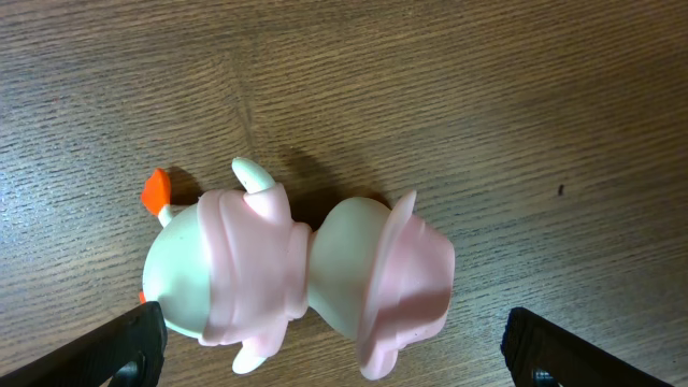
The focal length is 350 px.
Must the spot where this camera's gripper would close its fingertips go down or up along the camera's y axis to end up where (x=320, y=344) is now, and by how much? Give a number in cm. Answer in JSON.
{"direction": "down", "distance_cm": 3.5}

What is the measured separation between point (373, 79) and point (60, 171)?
13.2 centimetres

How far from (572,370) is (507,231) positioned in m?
0.102

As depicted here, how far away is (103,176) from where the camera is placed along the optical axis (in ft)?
0.455

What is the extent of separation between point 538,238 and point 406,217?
9.5 centimetres

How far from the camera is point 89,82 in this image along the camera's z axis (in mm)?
134

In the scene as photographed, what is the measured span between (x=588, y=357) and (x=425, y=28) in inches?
5.22

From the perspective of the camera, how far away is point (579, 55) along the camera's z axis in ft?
0.527

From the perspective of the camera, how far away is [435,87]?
0.153m

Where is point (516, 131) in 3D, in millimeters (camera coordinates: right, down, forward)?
(81, -28, 161)

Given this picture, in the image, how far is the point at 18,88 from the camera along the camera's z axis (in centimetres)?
13.1

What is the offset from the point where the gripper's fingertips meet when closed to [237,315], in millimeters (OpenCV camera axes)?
(-33, 4, 15)

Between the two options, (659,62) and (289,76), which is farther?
(659,62)

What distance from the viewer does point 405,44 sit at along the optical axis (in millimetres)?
150

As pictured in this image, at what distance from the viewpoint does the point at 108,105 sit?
13.6 centimetres

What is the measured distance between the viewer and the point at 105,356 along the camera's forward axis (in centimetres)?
6.9

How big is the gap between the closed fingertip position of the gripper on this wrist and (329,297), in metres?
0.019

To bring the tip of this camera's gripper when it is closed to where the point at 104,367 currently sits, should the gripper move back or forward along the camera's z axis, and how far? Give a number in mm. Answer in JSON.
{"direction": "back", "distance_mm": 26}

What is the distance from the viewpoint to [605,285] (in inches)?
6.93

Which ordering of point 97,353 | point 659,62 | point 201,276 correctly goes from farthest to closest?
point 659,62 > point 201,276 > point 97,353

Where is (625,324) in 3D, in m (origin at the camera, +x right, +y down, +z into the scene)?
(0.148, 0.069, 0.180)

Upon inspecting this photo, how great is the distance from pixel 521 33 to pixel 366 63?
0.240 ft

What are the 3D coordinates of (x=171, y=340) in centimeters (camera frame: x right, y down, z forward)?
(-7.3, 6.4, 15.0)

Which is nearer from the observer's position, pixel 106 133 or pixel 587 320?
pixel 106 133

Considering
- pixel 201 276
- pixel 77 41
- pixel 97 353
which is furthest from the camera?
pixel 77 41

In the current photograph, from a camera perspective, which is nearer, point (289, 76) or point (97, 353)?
point (97, 353)

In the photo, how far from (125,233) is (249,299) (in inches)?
2.75
